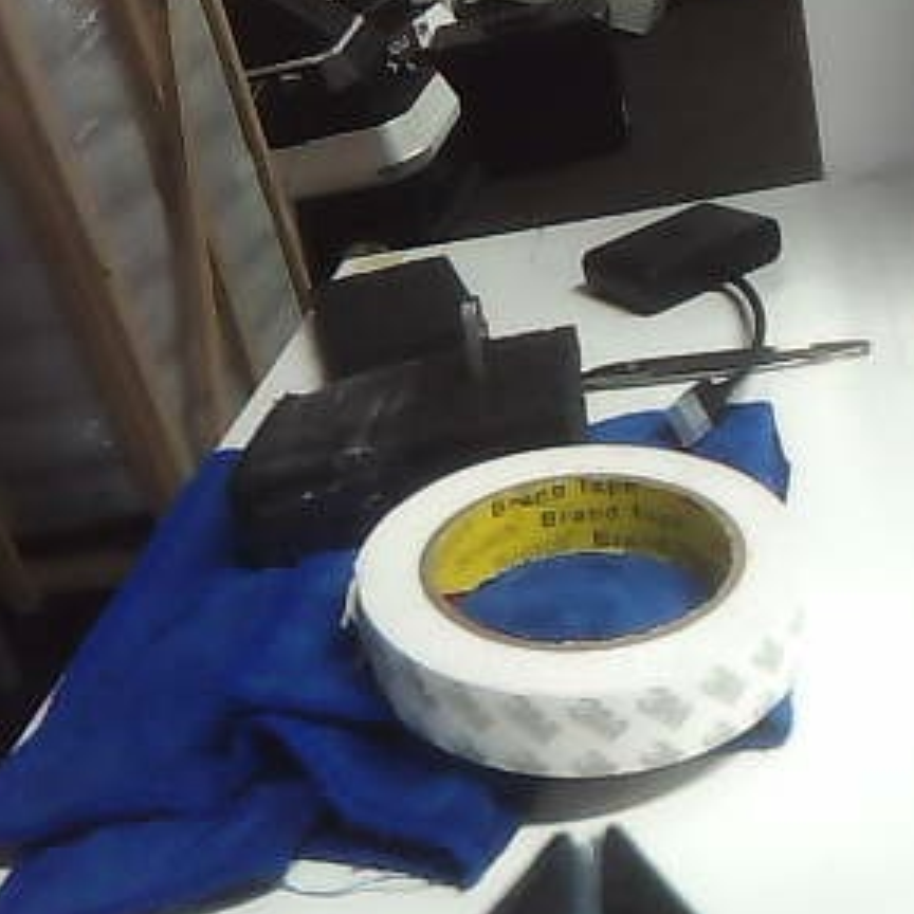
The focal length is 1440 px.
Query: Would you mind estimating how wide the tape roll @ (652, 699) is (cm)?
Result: approximately 10.8 centimeters
